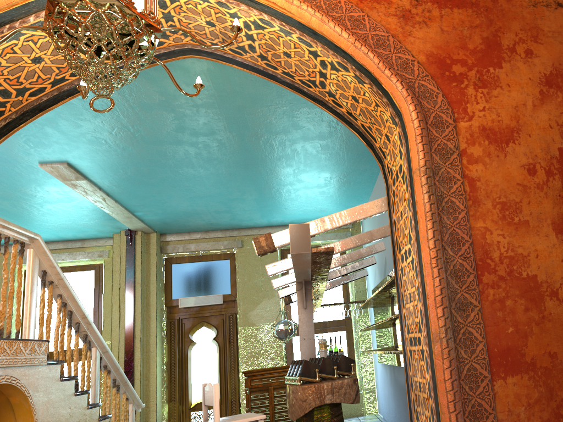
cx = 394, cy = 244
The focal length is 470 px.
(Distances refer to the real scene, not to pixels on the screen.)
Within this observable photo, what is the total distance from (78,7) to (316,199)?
7.27 metres

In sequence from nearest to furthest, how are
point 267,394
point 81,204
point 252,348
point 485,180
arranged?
point 485,180 < point 81,204 < point 267,394 < point 252,348

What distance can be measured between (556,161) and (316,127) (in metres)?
3.68

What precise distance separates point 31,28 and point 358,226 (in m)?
9.11

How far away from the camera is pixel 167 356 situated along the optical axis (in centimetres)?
1010

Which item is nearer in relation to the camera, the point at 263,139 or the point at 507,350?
the point at 507,350

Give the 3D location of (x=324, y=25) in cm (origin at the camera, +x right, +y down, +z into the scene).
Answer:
(-54, -160, 342)

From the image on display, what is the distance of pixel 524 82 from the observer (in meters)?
3.66

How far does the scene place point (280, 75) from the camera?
14.3ft

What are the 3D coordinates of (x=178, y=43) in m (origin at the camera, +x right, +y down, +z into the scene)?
(-1.97, -1.81, 4.22)

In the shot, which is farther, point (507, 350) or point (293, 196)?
point (293, 196)

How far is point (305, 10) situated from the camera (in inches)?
134

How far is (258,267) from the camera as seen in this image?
34.9ft

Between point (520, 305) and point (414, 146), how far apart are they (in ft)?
4.45

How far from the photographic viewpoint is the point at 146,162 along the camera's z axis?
6731 millimetres

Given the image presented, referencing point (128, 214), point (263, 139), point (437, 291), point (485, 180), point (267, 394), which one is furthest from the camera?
point (267, 394)

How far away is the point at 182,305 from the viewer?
1025 cm

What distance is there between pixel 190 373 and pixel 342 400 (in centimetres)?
734

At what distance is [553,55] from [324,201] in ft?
20.8

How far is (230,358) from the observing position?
404 inches

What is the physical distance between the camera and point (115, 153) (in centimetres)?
631

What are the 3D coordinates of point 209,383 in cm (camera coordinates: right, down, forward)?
(-182, 139, 469)

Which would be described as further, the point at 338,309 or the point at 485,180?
the point at 338,309
